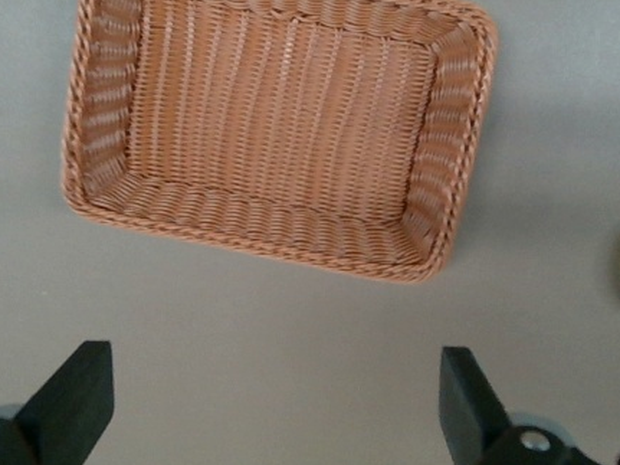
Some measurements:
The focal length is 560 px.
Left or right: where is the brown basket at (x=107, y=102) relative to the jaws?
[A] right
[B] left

B

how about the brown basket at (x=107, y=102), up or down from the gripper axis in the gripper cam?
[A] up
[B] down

A

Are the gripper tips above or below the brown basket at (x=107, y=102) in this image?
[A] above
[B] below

B

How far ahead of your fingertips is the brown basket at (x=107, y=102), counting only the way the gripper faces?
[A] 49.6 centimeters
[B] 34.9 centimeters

B

